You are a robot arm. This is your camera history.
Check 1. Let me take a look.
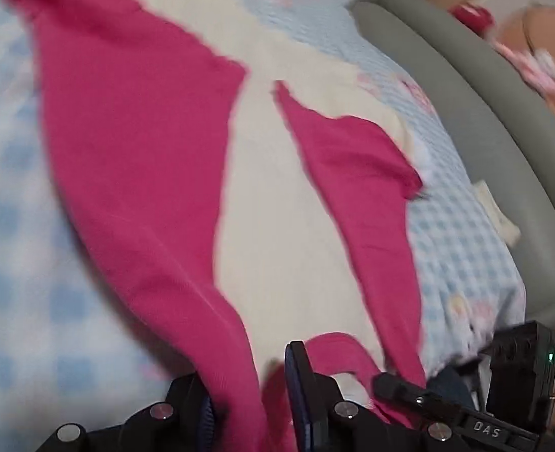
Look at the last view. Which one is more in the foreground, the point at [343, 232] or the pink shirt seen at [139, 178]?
Looks like the pink shirt seen at [139, 178].
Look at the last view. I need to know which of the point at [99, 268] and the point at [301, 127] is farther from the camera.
The point at [301, 127] sits farther back.
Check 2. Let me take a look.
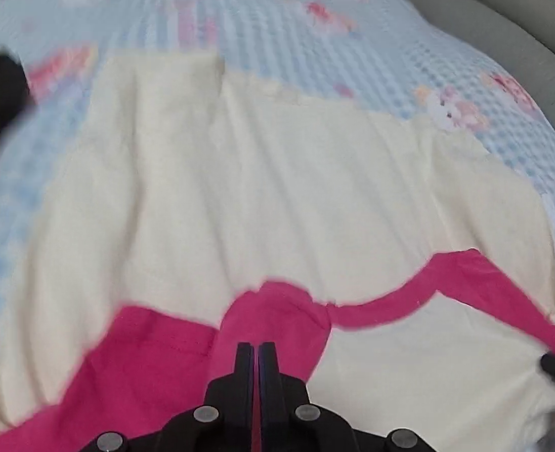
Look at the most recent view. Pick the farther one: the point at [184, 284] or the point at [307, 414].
Probably the point at [184, 284].
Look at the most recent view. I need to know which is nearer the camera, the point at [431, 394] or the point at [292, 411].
The point at [292, 411] is closer to the camera.
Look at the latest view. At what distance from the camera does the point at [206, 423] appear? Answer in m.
0.064 m.
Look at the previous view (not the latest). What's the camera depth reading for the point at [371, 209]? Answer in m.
It's roughly 0.292 m from the lens.
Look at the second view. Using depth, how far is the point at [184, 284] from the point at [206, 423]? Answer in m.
Roughly 0.124 m.
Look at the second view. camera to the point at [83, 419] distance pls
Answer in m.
Estimated at 0.114 m.
